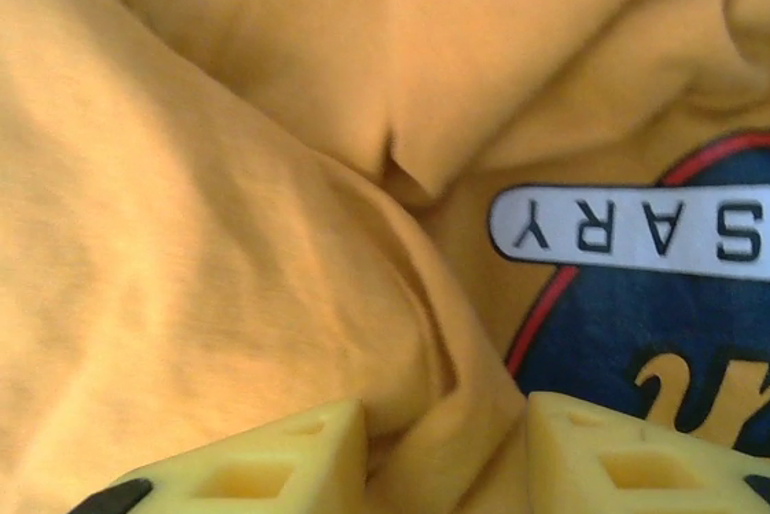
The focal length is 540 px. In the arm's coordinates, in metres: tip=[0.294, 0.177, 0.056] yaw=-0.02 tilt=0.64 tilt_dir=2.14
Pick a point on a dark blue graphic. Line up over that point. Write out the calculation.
Dark blue graphic: at (714, 356)
Going straight down, the gripper lands at: (447, 422)
Gap right in the picture ≈ 0.045 m
Gap up in the picture ≈ 0.008 m
Picture right, in the arm's axes = (cos(yaw), sin(yaw)) = (cos(-0.02), sin(-0.02)) = (1.000, -0.020)
Picture up, in the arm's axes = (-sin(yaw), cos(yaw)) = (0.020, 1.000)
Move = gap right × picture right + gap up × picture up = 0.045 × (1.000, -0.020) + 0.008 × (0.020, 1.000) = (0.045, 0.007) m
New position = tip + move = (0.294, 0.177) + (0.045, 0.007) = (0.339, 0.184) m
Distance to move = √(0.045² + 0.007²) = 0.046 m
Already lined up (within 0.02 m)? 0.046 ≥ 0.02, so no
